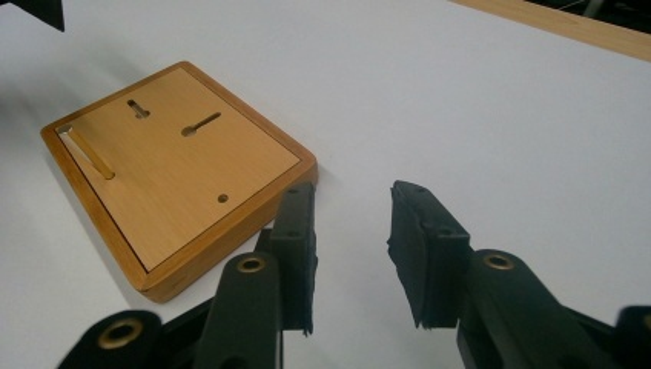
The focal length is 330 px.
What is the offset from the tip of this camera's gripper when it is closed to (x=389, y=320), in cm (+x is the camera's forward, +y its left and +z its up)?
(5.6, -2.4, -6.2)

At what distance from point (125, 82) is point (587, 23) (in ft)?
1.51

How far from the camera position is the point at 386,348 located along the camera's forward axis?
16.0 cm

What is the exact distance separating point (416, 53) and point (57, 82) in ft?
1.10

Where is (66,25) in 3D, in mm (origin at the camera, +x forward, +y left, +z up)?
(371, 289, 178)

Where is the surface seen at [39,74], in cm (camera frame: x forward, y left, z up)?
(31.6, 27.2, 10.4)

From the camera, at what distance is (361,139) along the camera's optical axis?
24.6cm

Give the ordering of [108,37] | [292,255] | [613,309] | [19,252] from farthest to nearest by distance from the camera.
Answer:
[108,37]
[19,252]
[613,309]
[292,255]

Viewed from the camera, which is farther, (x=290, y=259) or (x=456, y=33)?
(x=456, y=33)

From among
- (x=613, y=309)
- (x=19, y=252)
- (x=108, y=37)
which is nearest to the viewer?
(x=613, y=309)

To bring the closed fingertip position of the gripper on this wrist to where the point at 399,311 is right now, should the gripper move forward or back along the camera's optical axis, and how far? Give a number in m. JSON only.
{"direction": "forward", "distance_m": 0.058}

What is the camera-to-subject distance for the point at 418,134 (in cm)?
24.6

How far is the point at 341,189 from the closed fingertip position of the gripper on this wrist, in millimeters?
107

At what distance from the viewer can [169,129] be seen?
0.760 feet

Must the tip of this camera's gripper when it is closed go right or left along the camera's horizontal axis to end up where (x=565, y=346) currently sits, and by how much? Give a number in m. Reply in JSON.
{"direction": "right", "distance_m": 0.027}

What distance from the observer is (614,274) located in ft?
0.58

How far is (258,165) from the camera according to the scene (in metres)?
0.21

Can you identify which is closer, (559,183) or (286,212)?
(286,212)

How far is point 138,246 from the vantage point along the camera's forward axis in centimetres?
17.7

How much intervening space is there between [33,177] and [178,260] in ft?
0.51

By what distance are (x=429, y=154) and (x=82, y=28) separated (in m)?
0.40

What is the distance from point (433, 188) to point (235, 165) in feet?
0.42

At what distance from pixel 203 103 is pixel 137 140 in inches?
2.05

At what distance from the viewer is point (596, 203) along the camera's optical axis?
205 millimetres

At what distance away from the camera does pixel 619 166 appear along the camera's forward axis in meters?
0.22

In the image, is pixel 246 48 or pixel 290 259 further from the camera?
pixel 246 48

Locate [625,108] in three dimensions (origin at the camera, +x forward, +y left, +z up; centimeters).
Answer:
(25.4, -23.0, 5.8)
